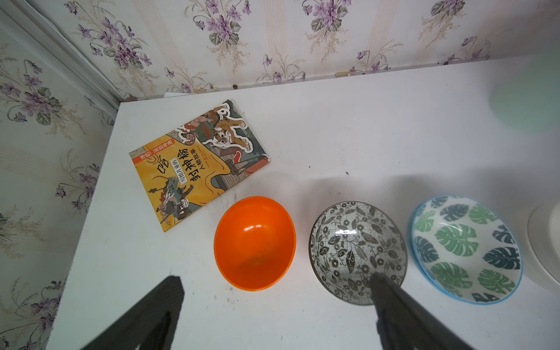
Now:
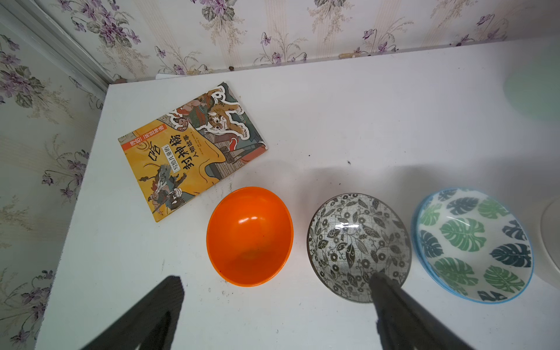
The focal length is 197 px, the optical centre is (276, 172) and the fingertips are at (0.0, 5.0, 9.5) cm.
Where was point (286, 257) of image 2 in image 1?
[290, 263]
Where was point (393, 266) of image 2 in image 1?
[391, 270]
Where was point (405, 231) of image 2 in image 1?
[401, 236]
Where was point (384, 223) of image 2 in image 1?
[381, 230]
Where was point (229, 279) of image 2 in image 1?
[235, 284]
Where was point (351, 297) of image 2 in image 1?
[352, 300]
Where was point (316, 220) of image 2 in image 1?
[317, 228]
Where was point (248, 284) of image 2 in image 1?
[253, 288]
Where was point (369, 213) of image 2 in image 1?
[367, 220]
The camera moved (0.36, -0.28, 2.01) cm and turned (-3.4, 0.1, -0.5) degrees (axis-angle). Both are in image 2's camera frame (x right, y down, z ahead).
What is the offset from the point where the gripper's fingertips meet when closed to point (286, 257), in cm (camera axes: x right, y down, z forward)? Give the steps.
Match in image 1: (290, 263)
Lens distortion: small
With the camera's turn undone = (290, 263) rotated by (3.4, -0.1, 0.5) degrees = (289, 249)
Shift in y = 249 - 257 = -8 px, too small to triangulate
Estimated depth ~ 23.2 cm
Right of the camera ~ 1.2 cm
Down from the camera ~ 9.4 cm
From the fingertips = (right, down, depth) - fingertips = (1.2, 9.4, 23.2) - (0.0, 5.0, 9.5) = (1.2, 4.4, 13.7) cm
Between the fingers? no
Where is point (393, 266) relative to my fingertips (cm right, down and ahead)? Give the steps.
Match in image 1: (391, 270)
Lens distortion: small
With the camera's turn undone = (391, 270) rotated by (3.4, -0.1, 0.5) degrees = (387, 257)
Shift in y = 257 - 266 = -9 px, too small to triangulate
Estimated depth ~ 23.6 cm
Right of the camera ~ 14.1 cm
Down from the camera ~ 10.6 cm
From the fingertips = (right, down, depth) - fingertips = (14.1, 10.6, 23.6) - (0.0, 5.0, 9.5) = (14.1, 5.6, 14.1) cm
Between the fingers? no
